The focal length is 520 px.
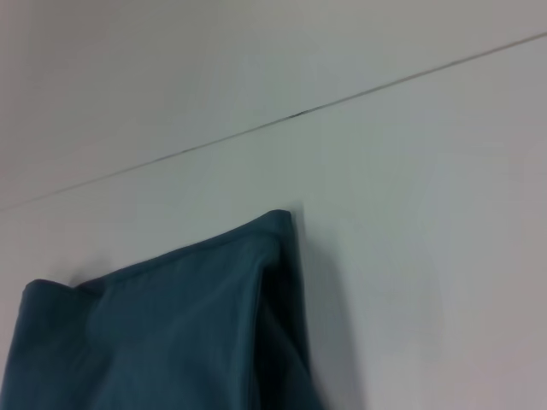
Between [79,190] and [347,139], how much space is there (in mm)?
287

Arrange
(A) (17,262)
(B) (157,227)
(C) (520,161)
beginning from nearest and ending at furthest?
(C) (520,161), (B) (157,227), (A) (17,262)

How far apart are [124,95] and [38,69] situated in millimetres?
210

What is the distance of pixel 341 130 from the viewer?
361mm

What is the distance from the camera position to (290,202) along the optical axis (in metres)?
0.36

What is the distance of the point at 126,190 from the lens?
46.8 centimetres

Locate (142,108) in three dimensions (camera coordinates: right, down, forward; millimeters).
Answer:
(-132, -95, 504)

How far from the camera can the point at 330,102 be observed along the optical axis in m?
0.38

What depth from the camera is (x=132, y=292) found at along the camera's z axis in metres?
0.39

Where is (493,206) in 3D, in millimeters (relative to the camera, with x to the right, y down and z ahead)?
(116, 0, 283)

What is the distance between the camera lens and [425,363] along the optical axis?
270mm

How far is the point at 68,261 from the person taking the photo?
473 mm

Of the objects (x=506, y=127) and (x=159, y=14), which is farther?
(x=159, y=14)

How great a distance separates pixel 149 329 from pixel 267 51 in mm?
242

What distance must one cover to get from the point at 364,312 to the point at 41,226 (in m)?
0.36

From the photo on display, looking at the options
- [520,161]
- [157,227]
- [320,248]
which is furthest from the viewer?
[157,227]

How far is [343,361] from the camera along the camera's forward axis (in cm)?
29.6

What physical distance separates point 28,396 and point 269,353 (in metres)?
0.19

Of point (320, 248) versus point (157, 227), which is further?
point (157, 227)

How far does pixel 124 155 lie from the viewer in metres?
0.49

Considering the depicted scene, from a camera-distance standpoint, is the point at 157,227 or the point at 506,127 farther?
the point at 157,227

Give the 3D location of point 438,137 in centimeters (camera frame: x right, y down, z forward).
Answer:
(9.8, -4.2, 31.8)

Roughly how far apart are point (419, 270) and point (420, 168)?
0.06 meters
